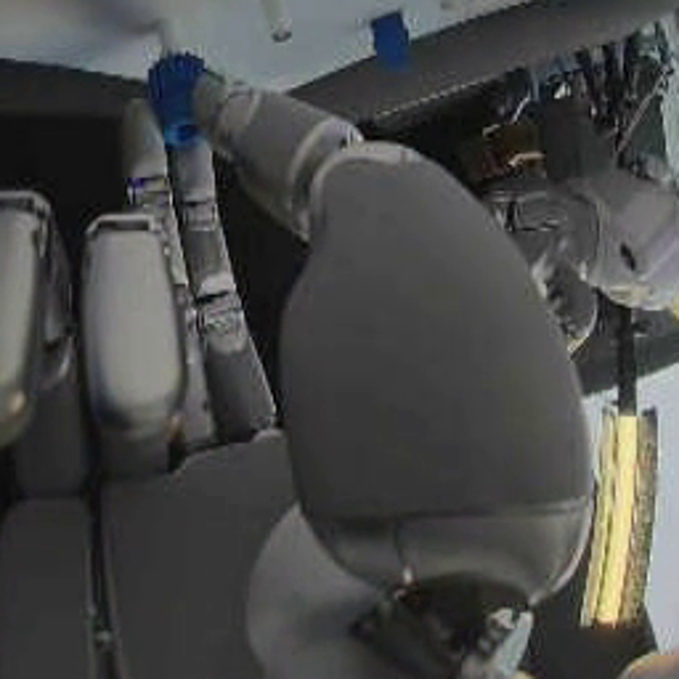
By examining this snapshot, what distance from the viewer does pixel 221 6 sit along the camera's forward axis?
10.2 cm

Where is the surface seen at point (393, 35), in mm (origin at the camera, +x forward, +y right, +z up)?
(163, 34, 128)

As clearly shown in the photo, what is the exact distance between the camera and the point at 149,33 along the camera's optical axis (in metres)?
0.098

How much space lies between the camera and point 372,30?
16.7 cm

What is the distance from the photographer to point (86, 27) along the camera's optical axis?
0.077 metres

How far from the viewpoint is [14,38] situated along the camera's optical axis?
0.201ft

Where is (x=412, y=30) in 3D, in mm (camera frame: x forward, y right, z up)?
(198, 54, 159)

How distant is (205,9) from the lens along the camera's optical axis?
9.9cm

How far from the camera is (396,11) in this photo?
0.524ft

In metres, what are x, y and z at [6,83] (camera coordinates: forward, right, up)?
(0.080, -0.125, 0.070)

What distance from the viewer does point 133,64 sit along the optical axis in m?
0.114

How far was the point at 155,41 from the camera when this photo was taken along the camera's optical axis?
0.105 m
